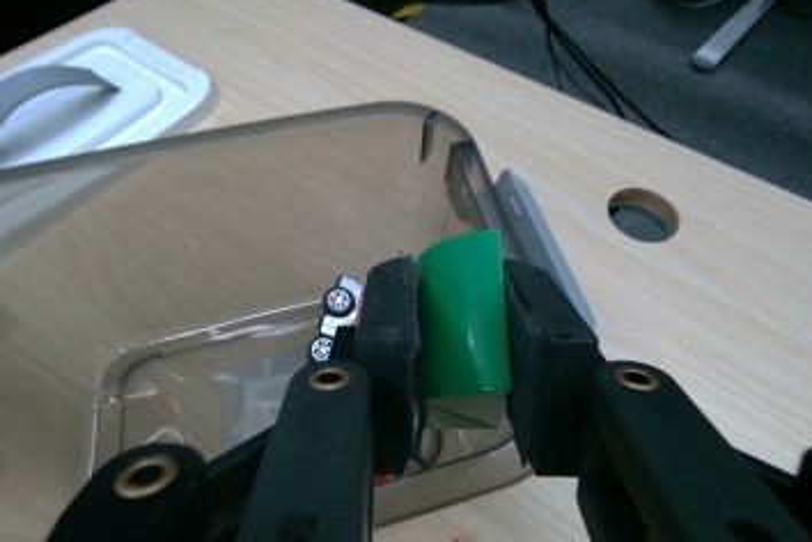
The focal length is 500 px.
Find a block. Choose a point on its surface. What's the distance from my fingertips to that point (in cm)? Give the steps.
Where the fingertips would meet: at (451, 295), depth ≈ 11.2 cm
Block: at (459, 313), depth ≈ 9.1 cm
Ahead = object depth − fingertip depth = 9.1 − 11.2 = -2.1 cm
Right of the fingertips ≈ 0.0 cm
Down from the fingertips ≈ 0.2 cm
Distance = √(ahead² + right² + down²) = √((-2.1)² + 0.0² + 0.2²) = 2.1 cm
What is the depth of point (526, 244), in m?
0.211
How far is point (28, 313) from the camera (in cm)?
25.8
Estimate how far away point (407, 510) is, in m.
0.135
